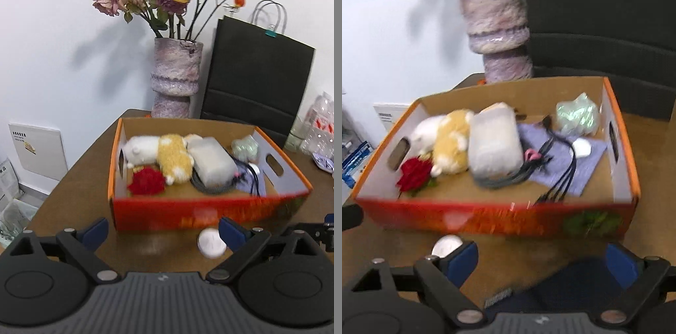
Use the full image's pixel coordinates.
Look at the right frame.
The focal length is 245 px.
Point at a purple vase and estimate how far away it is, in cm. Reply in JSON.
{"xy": [497, 22], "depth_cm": 33.9}
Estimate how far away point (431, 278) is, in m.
0.073
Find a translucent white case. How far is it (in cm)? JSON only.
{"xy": [493, 142], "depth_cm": 27.3}
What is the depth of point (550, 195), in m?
0.280
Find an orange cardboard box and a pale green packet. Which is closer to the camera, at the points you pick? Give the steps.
Orange cardboard box: pixel (489, 214), depth ≈ 21.5 cm
Pale green packet: pixel (576, 114), depth ≈ 30.5 cm
Compare the depths: 21.5 < 30.5
Closer to the camera: orange cardboard box
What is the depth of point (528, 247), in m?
0.244
